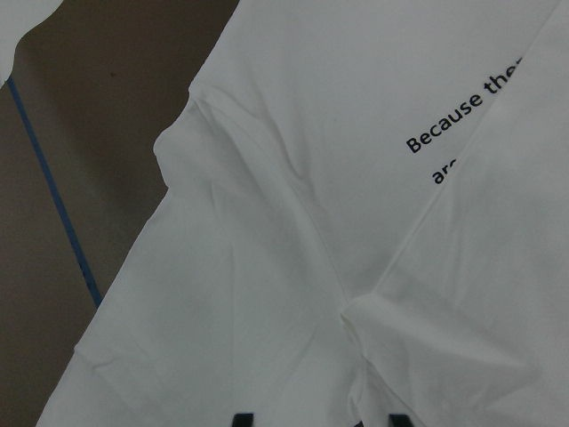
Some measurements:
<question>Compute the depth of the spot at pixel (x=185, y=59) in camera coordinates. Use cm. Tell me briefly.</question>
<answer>The spot at pixel (x=185, y=59) sits 32.8 cm from the camera.</answer>
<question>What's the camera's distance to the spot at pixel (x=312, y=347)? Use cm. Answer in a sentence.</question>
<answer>From where the picture was taken, the spot at pixel (x=312, y=347) is about 26.2 cm away.</answer>
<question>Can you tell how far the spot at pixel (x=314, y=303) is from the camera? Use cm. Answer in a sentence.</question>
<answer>The spot at pixel (x=314, y=303) is at a depth of 26.3 cm.</answer>
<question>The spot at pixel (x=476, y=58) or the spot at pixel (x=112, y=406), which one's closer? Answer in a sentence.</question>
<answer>Out of the spot at pixel (x=112, y=406) and the spot at pixel (x=476, y=58), closest to the camera is the spot at pixel (x=476, y=58).</answer>
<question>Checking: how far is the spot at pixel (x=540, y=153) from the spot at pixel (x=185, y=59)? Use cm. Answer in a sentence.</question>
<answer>A string stretched from the spot at pixel (x=540, y=153) to the spot at pixel (x=185, y=59) would measure 25.8 cm.</answer>
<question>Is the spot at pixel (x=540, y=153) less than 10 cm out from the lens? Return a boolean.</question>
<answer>false</answer>
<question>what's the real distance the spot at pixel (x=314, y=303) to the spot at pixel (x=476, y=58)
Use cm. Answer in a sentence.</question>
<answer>The estimated distance from the spot at pixel (x=476, y=58) to the spot at pixel (x=314, y=303) is 17.2 cm.</answer>
